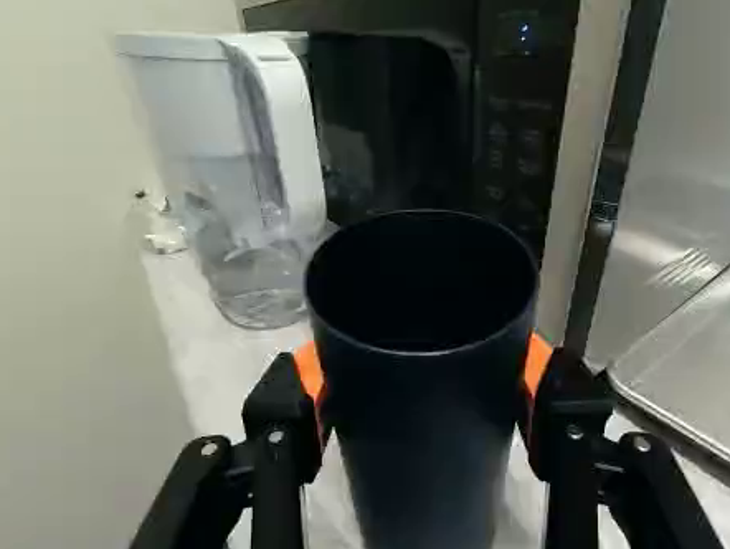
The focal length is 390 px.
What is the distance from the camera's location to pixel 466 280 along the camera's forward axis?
0.507ft

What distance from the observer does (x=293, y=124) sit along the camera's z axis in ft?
0.845

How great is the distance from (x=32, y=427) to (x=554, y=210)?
0.900 m

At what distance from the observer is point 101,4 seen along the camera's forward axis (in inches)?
21.51

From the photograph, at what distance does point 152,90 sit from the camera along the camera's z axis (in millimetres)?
297

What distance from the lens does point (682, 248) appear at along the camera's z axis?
27.4 cm

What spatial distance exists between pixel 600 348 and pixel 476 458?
0.183 m

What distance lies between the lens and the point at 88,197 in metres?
0.636

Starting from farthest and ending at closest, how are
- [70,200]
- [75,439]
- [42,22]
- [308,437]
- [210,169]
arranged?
[75,439]
[70,200]
[42,22]
[210,169]
[308,437]

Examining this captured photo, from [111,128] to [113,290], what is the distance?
0.852 feet

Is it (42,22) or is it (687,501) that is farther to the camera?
(42,22)

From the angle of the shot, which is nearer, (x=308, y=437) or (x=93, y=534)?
(x=308, y=437)

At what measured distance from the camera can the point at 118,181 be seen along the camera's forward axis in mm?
644

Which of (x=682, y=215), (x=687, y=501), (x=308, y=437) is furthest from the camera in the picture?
(x=682, y=215)

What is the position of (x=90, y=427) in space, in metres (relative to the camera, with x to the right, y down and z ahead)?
(-0.495, 0.278, 0.796)

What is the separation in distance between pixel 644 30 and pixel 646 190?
8.8 cm

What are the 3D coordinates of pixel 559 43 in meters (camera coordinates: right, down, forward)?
(0.087, -0.104, 0.164)

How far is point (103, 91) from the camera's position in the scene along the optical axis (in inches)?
23.16

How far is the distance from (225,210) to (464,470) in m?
0.286

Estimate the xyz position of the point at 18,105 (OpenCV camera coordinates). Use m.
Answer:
(-0.439, -0.218, 0.555)

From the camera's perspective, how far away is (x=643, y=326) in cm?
29.2

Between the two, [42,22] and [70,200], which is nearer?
[42,22]

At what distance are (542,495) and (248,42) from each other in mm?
340
